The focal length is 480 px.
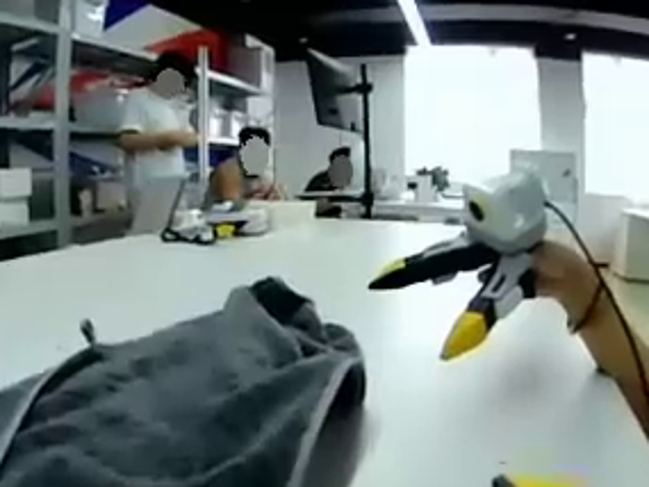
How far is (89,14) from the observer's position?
245.1 centimetres

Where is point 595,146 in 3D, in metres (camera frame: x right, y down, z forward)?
(3.466, -1.224, 5.273)

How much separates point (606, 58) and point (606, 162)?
52.98 inches

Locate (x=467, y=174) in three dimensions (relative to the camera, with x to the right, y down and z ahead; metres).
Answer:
(1.830, -0.875, 5.844)

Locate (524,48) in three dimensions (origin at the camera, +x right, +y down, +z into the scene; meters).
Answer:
(2.646, -2.468, 5.415)

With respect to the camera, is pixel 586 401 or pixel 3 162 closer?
pixel 586 401

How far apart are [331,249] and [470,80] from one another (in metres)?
5.309

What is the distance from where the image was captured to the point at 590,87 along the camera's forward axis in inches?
204.43

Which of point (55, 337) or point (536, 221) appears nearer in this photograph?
point (536, 221)

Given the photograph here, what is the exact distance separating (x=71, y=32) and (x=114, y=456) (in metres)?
2.728

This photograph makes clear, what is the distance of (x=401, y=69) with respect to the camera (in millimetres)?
5988

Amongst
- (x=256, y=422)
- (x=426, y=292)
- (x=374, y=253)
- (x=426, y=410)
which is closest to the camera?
(x=256, y=422)

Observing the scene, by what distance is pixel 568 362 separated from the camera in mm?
488

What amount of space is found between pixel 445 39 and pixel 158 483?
6310 mm

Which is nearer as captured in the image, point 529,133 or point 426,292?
point 426,292

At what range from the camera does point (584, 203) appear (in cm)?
526.7

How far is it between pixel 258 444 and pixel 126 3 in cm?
448.5

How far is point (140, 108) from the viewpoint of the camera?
2.418 meters

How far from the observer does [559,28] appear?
5.098 m

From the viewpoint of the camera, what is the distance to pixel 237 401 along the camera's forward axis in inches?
12.58

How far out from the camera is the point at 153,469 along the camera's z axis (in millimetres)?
265

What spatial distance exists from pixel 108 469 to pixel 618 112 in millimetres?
6482

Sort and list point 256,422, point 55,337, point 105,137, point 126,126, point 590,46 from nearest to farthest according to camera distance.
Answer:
1. point 256,422
2. point 55,337
3. point 126,126
4. point 105,137
5. point 590,46
